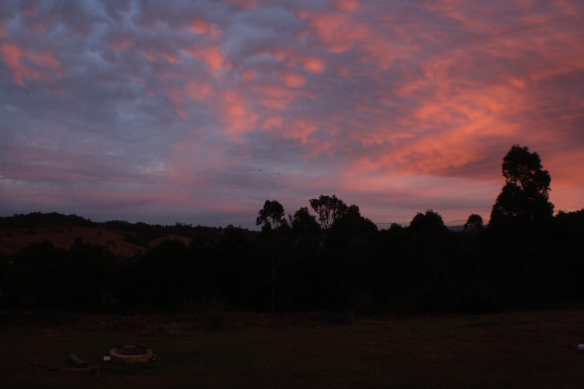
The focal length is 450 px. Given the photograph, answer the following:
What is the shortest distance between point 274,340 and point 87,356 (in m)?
5.81

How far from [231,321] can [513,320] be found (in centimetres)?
1290

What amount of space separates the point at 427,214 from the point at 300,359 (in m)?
24.8

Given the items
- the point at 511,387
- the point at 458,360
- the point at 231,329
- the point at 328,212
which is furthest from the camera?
the point at 328,212

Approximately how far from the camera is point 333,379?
29.7ft

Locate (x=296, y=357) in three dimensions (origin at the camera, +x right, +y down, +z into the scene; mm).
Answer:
(111, 4251, 11656)

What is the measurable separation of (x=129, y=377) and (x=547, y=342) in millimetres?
11798

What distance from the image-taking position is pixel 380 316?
25.7 m

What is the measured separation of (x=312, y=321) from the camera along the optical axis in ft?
73.4

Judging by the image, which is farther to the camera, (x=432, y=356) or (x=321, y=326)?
(x=321, y=326)

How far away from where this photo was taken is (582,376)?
29.3ft

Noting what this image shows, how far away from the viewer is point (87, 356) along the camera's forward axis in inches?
452

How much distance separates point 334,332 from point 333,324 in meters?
4.41

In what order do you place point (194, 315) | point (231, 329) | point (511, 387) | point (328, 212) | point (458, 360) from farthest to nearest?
point (328, 212) → point (194, 315) → point (231, 329) → point (458, 360) → point (511, 387)

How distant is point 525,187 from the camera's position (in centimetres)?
2842

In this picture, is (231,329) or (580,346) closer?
(580,346)

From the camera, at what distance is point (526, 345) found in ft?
42.3

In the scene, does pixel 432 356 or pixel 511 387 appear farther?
pixel 432 356

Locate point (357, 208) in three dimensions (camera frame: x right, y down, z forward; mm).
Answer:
(8094, 1696, 55438)

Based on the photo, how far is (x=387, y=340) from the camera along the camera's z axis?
47.3ft

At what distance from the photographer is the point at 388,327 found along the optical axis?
18.6 meters

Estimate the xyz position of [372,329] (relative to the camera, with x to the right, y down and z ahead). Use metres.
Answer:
(3.25, 5.48, 18.14)

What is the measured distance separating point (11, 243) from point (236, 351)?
6310 centimetres
